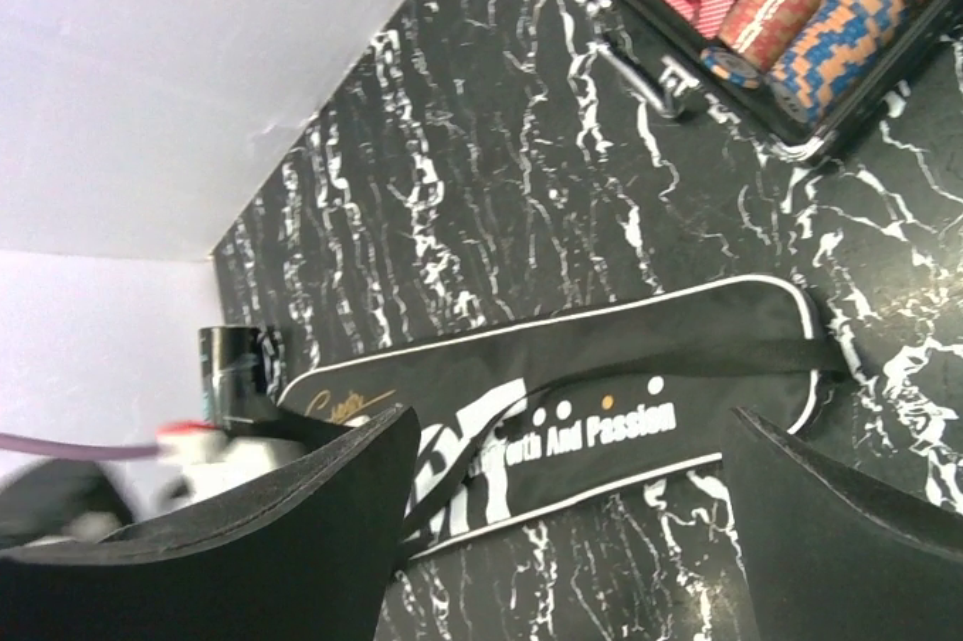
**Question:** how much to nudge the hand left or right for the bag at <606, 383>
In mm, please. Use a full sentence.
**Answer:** Measured left/right from the fingertips, the bag at <606, 383> sits 21 mm right.

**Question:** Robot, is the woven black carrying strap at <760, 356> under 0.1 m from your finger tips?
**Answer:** no

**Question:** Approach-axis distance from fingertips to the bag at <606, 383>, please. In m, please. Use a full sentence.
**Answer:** Only counting the approach direction, the bag at <606, 383> is forward of the fingertip plane by 0.161 m.

